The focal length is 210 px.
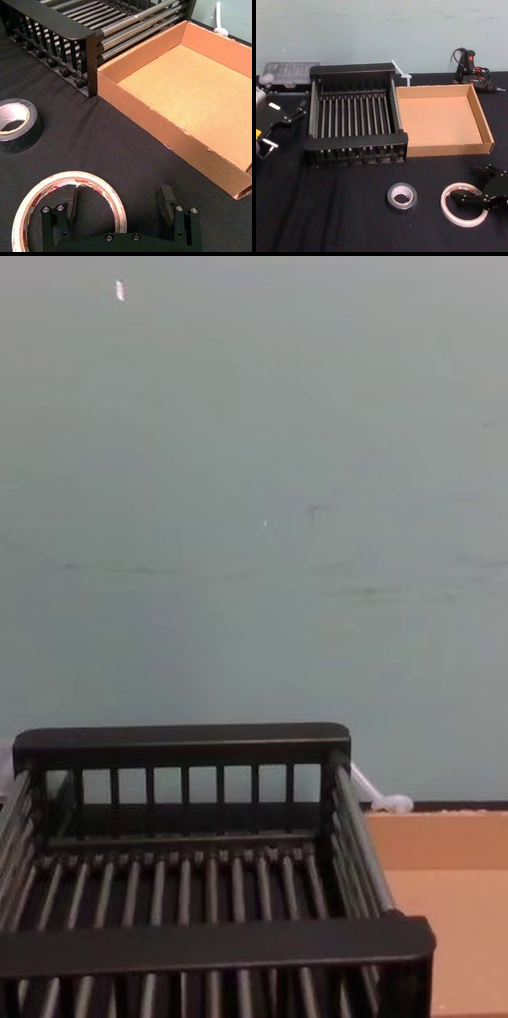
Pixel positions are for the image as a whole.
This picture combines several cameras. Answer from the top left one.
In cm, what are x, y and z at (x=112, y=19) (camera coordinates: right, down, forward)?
(-2.6, -20.0, 38.9)

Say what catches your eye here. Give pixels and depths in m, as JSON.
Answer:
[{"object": "black box", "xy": [52, 27], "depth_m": 0.209}, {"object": "brown box", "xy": [172, 144], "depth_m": 0.221}, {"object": "white tape", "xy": [79, 178], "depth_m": 0.193}, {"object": "silver tape", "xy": [22, 140], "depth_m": 0.203}]

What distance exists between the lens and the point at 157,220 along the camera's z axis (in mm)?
181

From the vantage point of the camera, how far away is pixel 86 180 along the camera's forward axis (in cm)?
19.4

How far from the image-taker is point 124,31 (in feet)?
0.843

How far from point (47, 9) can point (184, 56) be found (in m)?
0.218

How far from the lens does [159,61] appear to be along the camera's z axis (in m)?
0.333

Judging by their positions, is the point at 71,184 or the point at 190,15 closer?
the point at 71,184

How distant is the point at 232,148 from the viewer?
0.237 m

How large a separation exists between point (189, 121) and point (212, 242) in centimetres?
13.2

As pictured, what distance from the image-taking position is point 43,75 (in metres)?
0.294

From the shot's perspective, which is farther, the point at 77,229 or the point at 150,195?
the point at 150,195

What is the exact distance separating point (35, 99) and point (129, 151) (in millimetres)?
144

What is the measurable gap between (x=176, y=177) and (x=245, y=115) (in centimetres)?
13.4

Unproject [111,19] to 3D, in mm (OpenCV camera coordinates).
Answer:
(-28, -200, 388)

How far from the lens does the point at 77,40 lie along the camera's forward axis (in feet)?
0.649

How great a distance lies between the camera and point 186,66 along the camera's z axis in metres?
0.330

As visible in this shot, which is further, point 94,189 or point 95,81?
point 95,81
